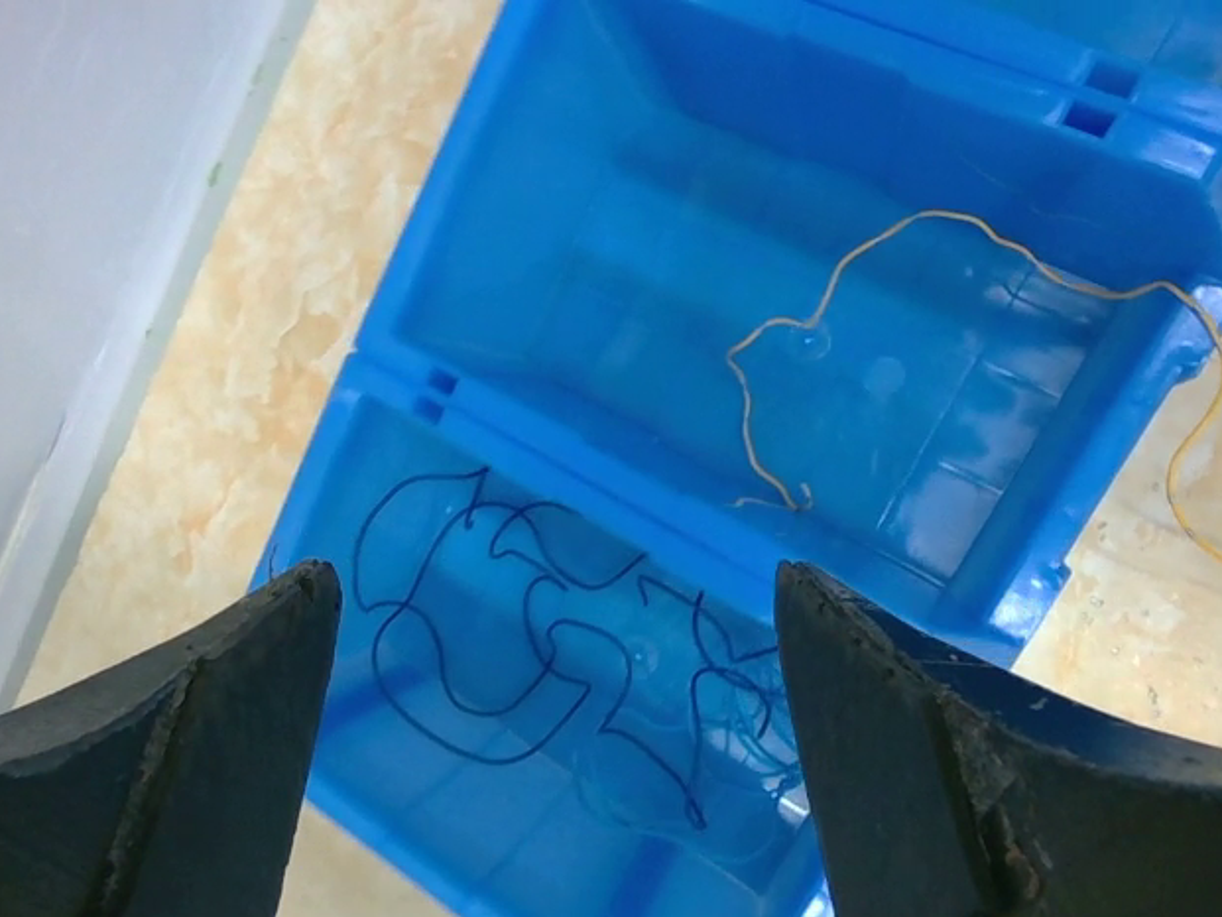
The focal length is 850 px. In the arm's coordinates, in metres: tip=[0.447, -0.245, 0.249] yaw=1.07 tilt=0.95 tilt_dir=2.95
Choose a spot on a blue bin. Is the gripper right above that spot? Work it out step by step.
Blue bin: pixel (697, 138)
Where the gripper would land: (700, 544)
Gap right in the picture ≈ -0.024 m
Gap up in the picture ≈ 0.164 m
Picture right, in the arm's axes = (cos(yaw), sin(yaw)) = (cos(1.07), sin(1.07)) = (0.480, 0.877)
Picture up, in the arm's axes = (-sin(yaw), cos(yaw)) = (-0.877, 0.480)
Move = gap right · picture right + gap up · picture up = -0.024 · (0.480, 0.877) + 0.164 · (-0.877, 0.480) = (-0.155, 0.058) m
New position = tip + move = (0.447, -0.245) + (-0.155, 0.058) = (0.292, -0.187) m
Distance to move = √((-0.155)² + 0.058²) = 0.165 m
Lined up (within 0.02 m)? 0.165 ≥ 0.02, so no
